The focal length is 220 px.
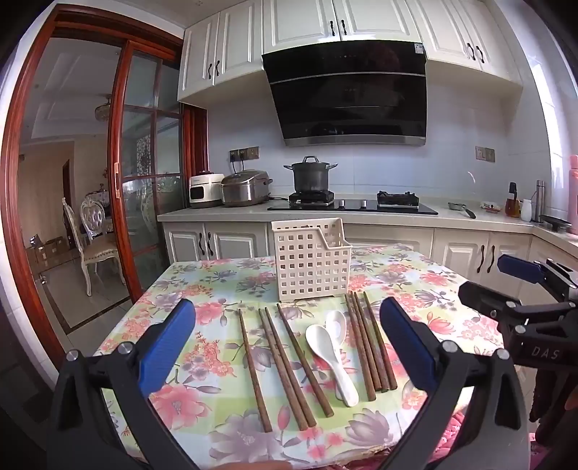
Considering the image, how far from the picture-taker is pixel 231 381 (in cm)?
23.6

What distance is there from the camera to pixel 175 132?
1506 mm

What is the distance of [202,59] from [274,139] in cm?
84.8

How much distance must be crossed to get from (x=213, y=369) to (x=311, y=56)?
4.445 ft

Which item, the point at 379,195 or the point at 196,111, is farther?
the point at 196,111

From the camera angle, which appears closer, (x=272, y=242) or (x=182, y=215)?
(x=272, y=242)

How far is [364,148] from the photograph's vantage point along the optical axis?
130.1 centimetres

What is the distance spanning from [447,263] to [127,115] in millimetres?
2005

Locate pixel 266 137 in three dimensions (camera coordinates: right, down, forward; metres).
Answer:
(-0.154, -0.732, 1.503)

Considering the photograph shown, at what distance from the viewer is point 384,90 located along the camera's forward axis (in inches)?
37.10

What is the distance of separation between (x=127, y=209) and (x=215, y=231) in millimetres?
681

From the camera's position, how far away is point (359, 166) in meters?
1.344

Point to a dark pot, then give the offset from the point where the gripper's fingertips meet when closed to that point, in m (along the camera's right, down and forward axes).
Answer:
[311, 176], offset (0.122, -0.351, 0.983)

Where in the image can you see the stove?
(352, 204)

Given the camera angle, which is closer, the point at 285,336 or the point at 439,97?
the point at 285,336

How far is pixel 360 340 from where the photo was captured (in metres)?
0.297

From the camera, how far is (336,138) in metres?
1.254

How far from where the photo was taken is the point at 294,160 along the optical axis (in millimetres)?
1480

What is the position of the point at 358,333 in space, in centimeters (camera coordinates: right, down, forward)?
(11.0, 14.8, 31.1)
